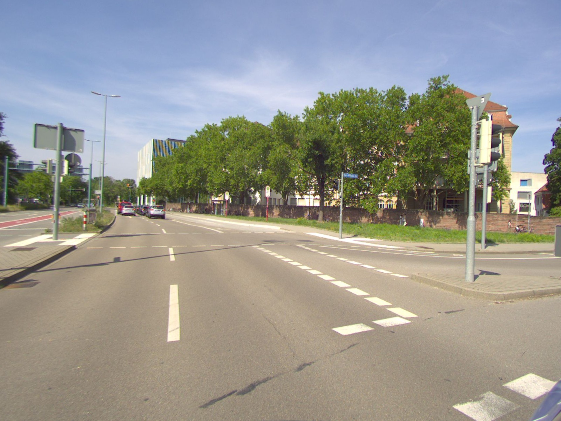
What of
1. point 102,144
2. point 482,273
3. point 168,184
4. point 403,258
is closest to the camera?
point 482,273

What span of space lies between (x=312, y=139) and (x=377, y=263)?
22.6 metres

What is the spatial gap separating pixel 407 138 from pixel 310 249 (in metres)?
40.9

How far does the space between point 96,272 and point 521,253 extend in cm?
1799

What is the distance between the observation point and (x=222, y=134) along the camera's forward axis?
67074 mm

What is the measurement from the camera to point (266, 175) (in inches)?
2054

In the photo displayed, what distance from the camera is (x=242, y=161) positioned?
58412 mm

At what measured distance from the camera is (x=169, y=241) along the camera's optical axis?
14.5 meters

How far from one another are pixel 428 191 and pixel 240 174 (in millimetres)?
28381

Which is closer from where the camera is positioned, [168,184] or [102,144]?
[102,144]

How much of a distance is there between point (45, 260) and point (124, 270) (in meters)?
2.41

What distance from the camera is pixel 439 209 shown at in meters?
54.3

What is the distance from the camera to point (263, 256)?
35.3 ft

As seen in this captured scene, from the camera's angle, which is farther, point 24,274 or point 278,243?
point 278,243

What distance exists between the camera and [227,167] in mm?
60802

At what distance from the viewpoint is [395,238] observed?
19.2 m

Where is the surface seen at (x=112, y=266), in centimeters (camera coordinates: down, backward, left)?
(131, -860, 405)

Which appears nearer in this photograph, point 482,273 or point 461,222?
point 482,273

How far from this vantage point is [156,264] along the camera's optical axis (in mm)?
8926

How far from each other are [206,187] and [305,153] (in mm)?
36024

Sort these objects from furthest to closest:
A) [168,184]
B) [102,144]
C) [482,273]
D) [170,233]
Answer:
[168,184] → [102,144] → [170,233] → [482,273]

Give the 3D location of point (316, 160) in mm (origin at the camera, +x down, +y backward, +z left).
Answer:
(-4531, -32385, -3384)

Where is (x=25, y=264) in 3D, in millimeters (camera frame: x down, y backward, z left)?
(1178, -8227, 5854)
